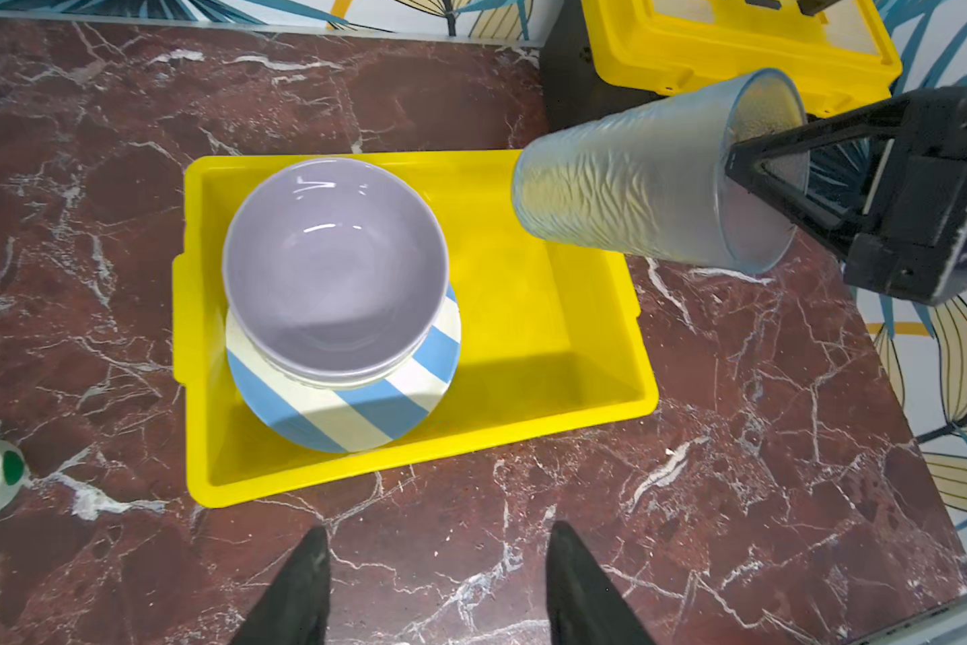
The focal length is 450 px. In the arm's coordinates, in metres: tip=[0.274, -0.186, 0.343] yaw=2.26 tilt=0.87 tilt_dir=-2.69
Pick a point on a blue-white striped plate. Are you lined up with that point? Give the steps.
Blue-white striped plate: at (324, 419)
Where the gripper would land if lowered straight down: (334, 492)
Gap right in the picture ≈ -0.014 m
Gap up in the picture ≈ 0.053 m
Picture right, in the arm's axes = (cos(yaw), sin(yaw)) = (cos(2.26), sin(2.26)) = (-0.636, 0.772)
Picture up, in the arm's axes = (-sin(yaw), cos(yaw)) = (-0.772, -0.636)
Move = gap right · picture right + gap up · picture up = -0.014 · (-0.636, 0.772) + 0.053 · (-0.772, -0.636) = (-0.032, -0.045) m
New position = tip + move = (0.274, -0.186) + (-0.032, -0.045) = (0.242, -0.231) m
Length of the move = √((-0.032)² + (-0.045)²) = 0.055 m
Lined up (within 0.02 m)? 0.055 ≥ 0.02, so no
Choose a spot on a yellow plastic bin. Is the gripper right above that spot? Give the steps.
Yellow plastic bin: at (553, 371)
Where the gripper would land if lowered straight down: (334, 492)
Gap right in the picture ≈ 0.215 m
Gap up in the picture ≈ 0.103 m
Picture right, in the arm's axes = (cos(yaw), sin(yaw)) = (cos(2.26), sin(2.26)) = (-0.636, 0.772)
Picture up, in the arm's axes = (-sin(yaw), cos(yaw)) = (-0.772, -0.636)
Move = gap right · picture right + gap up · picture up = 0.215 · (-0.636, 0.772) + 0.103 · (-0.772, -0.636) = (-0.216, 0.100) m
New position = tip + move = (0.274, -0.186) + (-0.216, 0.100) = (0.058, -0.086) m
Length of the move = √((-0.216)² + 0.100²) = 0.238 m
Lined up (within 0.02 m)? 0.238 ≥ 0.02, so no
